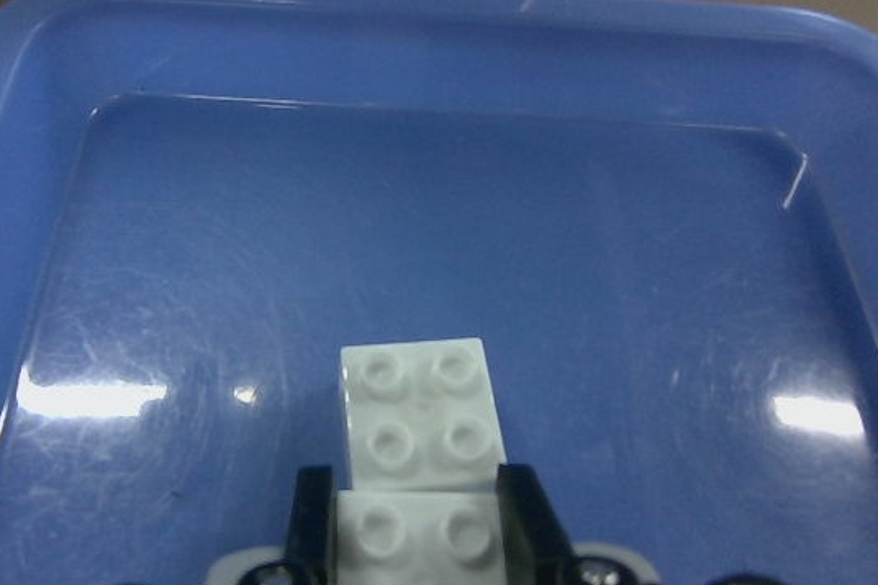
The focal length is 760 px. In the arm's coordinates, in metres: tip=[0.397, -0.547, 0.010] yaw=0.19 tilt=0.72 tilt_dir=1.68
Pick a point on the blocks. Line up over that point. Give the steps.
Blocks: at (420, 412)
Spot straight below the gripper: (416, 518)
Error right in the image ≈ -0.001 m
Error up in the image ≈ 0.018 m
Image right, in the arm's axes = (cos(yaw), sin(yaw)) = (cos(0.19), sin(0.19)) = (0.982, 0.189)
Image up, in the arm's axes = (-sin(yaw), cos(yaw)) = (-0.189, 0.982)
Move = error right × image right + error up × image up = -0.001 × (0.982, 0.189) + 0.018 × (-0.189, 0.982) = (-0.004, 0.017) m
Goal = tip + move = (0.397, -0.547) + (-0.004, 0.017) = (0.393, -0.530) m
Length of the move = √((-0.004)² + 0.017²) = 0.017 m
Lined up before moving (within 0.02 m)? 0.017 < 0.02, so yes
